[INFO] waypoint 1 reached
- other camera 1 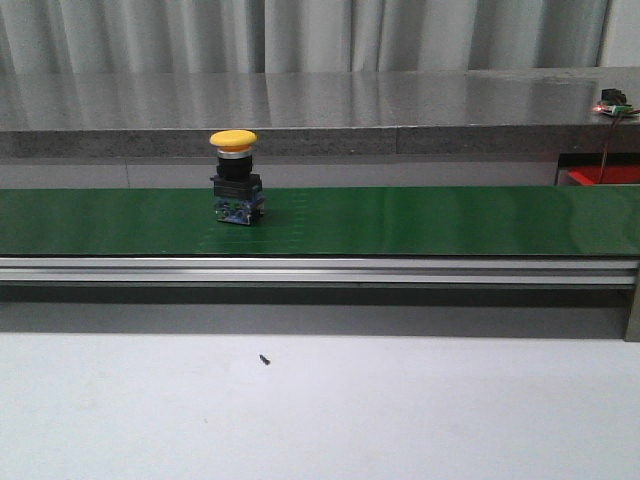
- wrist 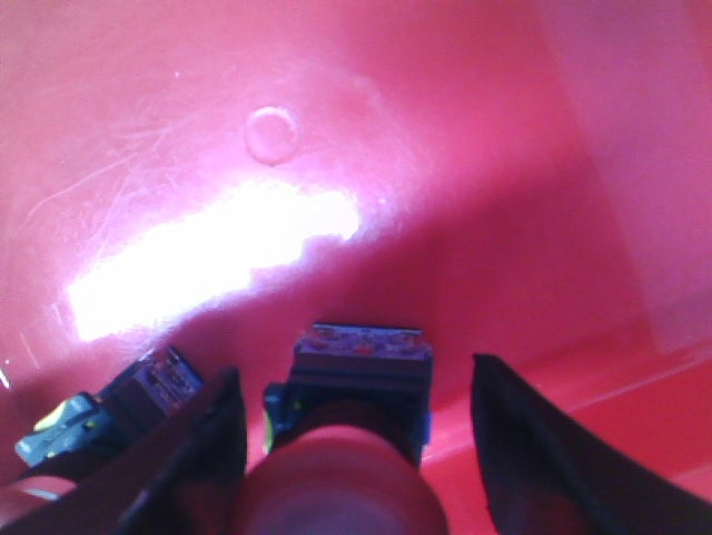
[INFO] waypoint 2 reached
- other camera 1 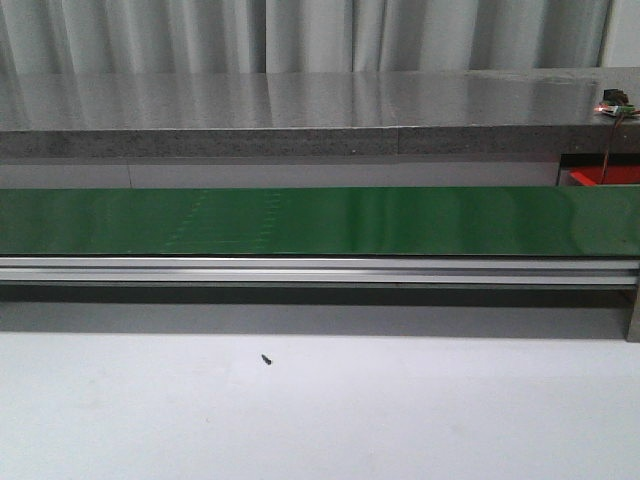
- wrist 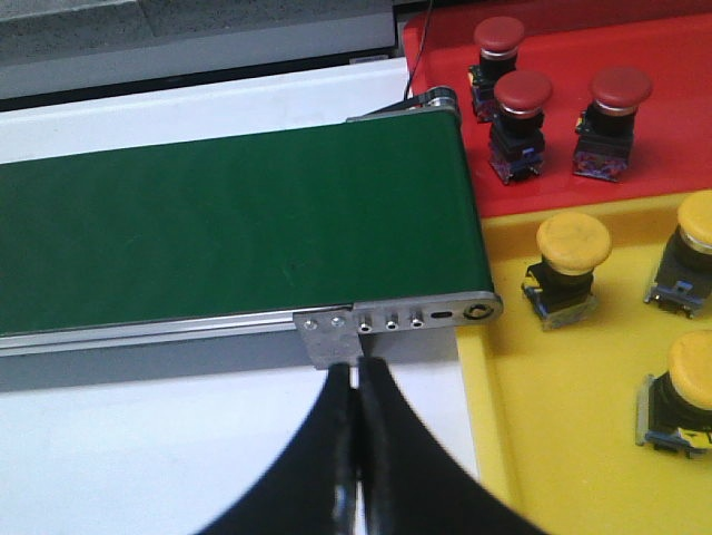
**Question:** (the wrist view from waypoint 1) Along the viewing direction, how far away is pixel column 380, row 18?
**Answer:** 5.8 in

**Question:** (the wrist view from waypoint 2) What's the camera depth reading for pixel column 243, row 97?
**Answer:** 21.0 in

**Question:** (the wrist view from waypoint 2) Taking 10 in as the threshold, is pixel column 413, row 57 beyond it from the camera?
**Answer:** Yes

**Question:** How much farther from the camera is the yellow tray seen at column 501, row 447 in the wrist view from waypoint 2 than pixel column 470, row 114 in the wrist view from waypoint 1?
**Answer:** 5.2 in

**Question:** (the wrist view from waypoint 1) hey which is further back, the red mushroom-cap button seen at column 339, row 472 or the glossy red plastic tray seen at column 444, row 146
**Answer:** The glossy red plastic tray

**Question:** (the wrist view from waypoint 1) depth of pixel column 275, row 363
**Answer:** 6.6 in

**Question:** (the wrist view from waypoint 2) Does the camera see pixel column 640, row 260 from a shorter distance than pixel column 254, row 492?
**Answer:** No

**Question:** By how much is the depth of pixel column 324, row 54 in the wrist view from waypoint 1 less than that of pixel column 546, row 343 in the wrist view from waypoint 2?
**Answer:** 7.5 in

